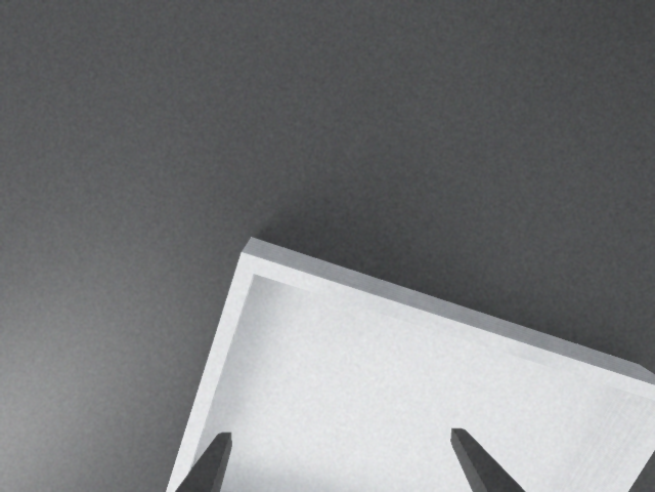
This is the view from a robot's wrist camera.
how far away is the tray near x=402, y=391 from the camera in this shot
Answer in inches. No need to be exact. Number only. 6
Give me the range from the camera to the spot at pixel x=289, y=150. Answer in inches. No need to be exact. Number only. 5
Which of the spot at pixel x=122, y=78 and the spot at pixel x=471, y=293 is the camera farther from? spot at pixel x=471, y=293
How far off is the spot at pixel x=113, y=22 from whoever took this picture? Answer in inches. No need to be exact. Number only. 5
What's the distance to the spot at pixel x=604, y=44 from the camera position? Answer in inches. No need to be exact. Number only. 5
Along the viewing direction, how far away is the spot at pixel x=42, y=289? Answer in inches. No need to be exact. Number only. 6
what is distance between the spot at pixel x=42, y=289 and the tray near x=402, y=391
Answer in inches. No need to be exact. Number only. 6
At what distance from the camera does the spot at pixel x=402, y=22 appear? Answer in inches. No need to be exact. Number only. 5
